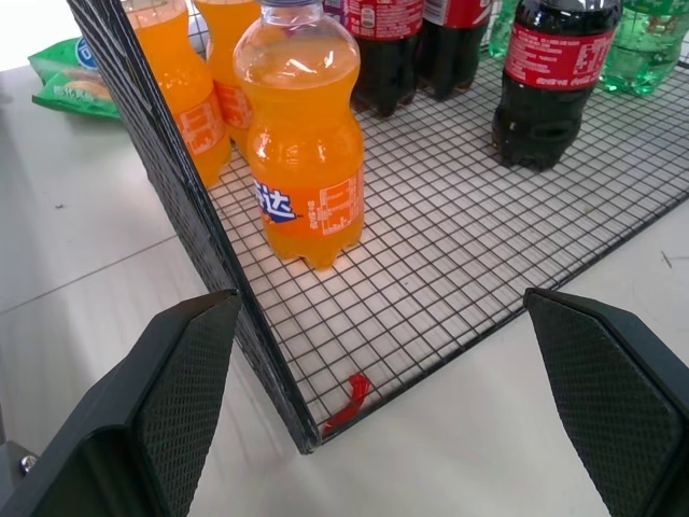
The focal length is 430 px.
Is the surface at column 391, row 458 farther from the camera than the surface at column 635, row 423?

Yes.

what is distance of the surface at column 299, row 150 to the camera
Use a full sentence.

In this image, the depth of the surface at column 299, row 150 is roughly 20.0 centimetres.

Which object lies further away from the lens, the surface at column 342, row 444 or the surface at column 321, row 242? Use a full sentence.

Between the surface at column 342, row 444 and the surface at column 321, row 242, the object deeper in the scene is the surface at column 321, row 242.

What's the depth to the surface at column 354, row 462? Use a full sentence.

The surface at column 354, row 462 appears at a camera distance of 18.6 centimetres.

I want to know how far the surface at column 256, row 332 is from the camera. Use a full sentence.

The distance from the camera to the surface at column 256, row 332 comes out to 11.7 centimetres.

